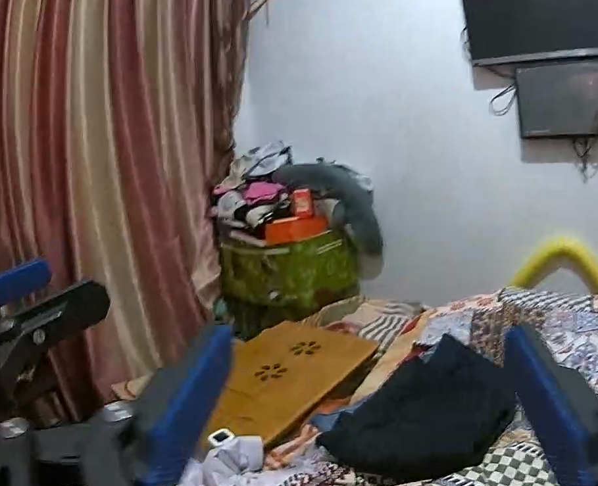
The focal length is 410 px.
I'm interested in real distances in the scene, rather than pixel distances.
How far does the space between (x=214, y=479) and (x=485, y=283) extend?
4.733ft

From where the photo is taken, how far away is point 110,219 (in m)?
1.613

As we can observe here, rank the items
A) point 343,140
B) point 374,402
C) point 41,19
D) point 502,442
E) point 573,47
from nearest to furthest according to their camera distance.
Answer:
point 502,442
point 374,402
point 573,47
point 41,19
point 343,140

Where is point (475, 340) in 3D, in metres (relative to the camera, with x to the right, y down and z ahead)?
(0.383, 0.220, 0.826)

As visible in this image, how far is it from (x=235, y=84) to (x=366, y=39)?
79.1 cm

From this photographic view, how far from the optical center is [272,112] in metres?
2.223

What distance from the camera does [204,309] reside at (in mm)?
1895

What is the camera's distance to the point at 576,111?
1174mm

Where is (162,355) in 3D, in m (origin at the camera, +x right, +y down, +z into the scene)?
(-0.629, 0.504, 1.735)

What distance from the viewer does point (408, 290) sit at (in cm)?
192.2

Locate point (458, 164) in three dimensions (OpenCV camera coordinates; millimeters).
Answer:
(667, -334, 1617)

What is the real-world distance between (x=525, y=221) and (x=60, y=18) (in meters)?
2.171

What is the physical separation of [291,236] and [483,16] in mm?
1211

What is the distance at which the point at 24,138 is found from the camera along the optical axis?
1.379 m

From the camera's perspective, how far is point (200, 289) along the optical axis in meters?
1.945

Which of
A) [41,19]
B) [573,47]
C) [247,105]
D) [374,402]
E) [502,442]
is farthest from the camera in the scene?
[247,105]

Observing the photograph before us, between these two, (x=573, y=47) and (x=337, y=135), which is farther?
(x=337, y=135)

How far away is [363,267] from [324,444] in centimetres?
147.7

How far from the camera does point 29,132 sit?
1393mm

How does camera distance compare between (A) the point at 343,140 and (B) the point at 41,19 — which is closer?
(B) the point at 41,19

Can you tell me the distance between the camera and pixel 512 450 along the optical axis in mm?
450

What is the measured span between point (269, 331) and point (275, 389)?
0.308 m

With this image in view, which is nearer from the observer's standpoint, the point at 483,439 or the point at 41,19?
the point at 483,439
